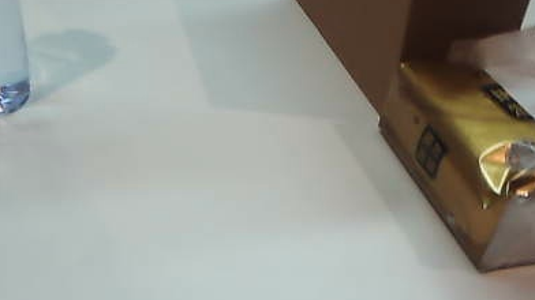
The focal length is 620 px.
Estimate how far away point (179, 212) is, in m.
0.36
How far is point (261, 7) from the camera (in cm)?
60.1
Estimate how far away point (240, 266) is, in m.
0.33
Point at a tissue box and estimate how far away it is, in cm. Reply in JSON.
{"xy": [508, 188], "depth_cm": 32.1}
